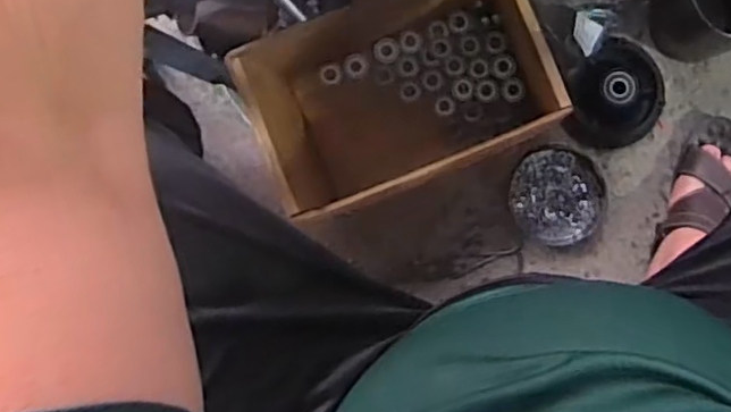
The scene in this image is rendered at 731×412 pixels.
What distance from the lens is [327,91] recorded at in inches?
35.55

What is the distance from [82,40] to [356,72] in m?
0.684

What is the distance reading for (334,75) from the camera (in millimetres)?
898

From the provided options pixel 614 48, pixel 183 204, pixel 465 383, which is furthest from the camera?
pixel 614 48

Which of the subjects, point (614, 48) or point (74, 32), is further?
point (614, 48)

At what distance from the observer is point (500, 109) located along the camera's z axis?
0.862m

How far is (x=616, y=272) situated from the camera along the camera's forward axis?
0.896 metres

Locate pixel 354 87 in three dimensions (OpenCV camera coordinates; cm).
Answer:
(-0.9, -15.2, 90.1)

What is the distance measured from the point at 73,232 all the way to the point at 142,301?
0.031 meters

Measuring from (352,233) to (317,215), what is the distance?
0.214 metres

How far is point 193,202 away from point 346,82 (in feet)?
1.501

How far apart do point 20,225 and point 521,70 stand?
2.324 ft

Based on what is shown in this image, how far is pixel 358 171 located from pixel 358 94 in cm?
9.9

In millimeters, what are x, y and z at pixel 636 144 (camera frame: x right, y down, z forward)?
(361, -81, 880)

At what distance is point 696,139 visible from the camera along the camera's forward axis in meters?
0.852

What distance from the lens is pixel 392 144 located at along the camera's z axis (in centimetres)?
90.6

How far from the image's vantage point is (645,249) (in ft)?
2.919

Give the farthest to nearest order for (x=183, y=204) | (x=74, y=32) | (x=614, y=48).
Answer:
(x=614, y=48) → (x=183, y=204) → (x=74, y=32)

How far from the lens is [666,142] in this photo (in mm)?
875

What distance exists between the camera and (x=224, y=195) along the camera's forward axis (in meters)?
0.500

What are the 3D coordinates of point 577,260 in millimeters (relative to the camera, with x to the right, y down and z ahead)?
(282, 72, 899)

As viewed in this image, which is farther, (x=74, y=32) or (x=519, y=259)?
(x=519, y=259)
